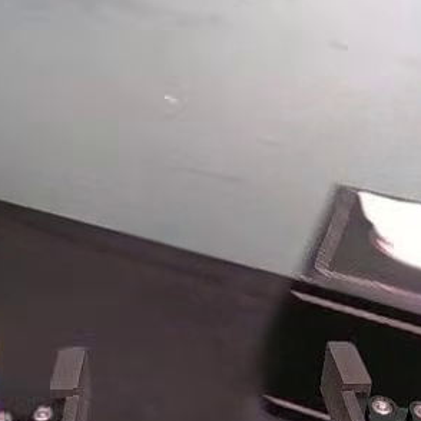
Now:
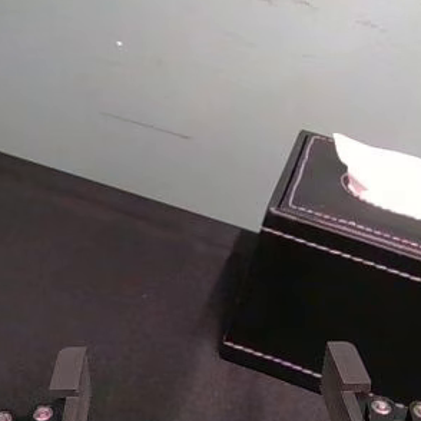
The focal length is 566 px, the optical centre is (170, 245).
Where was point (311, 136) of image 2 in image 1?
[341, 191]
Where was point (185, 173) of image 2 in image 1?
[236, 214]
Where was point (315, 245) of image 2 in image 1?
[342, 308]
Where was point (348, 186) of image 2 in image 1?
[376, 242]
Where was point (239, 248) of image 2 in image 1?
[281, 300]
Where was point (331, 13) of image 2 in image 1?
[368, 53]
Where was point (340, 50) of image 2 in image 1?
[380, 88]
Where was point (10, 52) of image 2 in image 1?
[66, 112]
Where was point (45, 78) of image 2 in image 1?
[98, 133]
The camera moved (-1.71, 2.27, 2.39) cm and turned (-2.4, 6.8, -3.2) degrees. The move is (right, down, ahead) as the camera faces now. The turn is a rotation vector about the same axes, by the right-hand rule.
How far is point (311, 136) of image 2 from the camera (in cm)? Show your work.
Same point in image 1: (341, 191)
Lens distortion: small
Corrected for the turn = (341, 191) rotated by (2.4, -6.8, 3.2) degrees = (274, 176)
Disparity in y = 176 − 136 = 40 px
Pixels from centre = 176 − 245 = -69 px
Depth = (focal length × move down − pixels from centre × move ahead) / disparity = (566 × 2.27 − (-69) × 2.39) / 40 = (1284.82 − (-164.91)) / 40 = 1449.73 / 40 = 36.2 cm
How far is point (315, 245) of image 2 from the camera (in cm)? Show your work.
Same point in image 1: (342, 308)
Lens distortion: small
Corrected for the turn = (342, 308) rotated by (2.4, -6.8, 3.2) degrees = (267, 290)
Disparity in x = 267 − 315 = -48 px
Pixels from centre = 267 − 170 = 97 px
Depth = (focal length × move right − pixels from centre × move ahead) / disparity = (566 × (-1.71) − 97 × 2.39) / (-48) = (-967.86 − 231.83) / (-48) = -1199.69 / (-48) = 25.0 cm
